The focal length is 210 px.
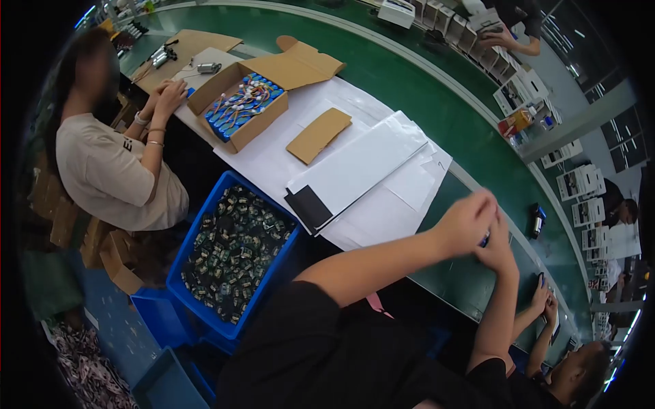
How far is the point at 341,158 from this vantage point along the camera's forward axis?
0.436 m

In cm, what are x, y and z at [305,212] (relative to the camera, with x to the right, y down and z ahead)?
(-6.3, -0.3, 40.9)

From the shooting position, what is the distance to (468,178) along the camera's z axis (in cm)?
49.1

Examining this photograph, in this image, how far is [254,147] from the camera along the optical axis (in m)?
0.434

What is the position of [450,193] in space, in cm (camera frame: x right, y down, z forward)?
(29.0, -5.3, 47.9)

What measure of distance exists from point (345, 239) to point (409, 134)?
0.301 metres

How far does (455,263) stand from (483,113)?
0.561 meters

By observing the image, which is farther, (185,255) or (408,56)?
(408,56)

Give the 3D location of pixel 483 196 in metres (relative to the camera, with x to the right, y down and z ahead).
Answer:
(0.220, -0.027, 0.257)

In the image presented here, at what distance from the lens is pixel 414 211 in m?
0.454

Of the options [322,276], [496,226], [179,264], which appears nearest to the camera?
[322,276]

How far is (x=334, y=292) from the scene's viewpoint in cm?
29.2

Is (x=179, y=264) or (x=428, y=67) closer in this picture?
(x=179, y=264)

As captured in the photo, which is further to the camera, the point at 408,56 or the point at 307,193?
the point at 408,56

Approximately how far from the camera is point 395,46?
561 millimetres

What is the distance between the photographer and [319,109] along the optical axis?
47.5cm

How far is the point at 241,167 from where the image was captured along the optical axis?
42.1cm

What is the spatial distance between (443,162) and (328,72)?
0.403m

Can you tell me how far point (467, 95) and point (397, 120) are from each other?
389 millimetres

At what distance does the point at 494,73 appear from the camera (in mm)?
677

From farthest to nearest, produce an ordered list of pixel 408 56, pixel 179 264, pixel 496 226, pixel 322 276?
pixel 408 56 > pixel 179 264 > pixel 496 226 > pixel 322 276

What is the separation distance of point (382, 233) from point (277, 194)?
0.766ft

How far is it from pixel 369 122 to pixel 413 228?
279 mm
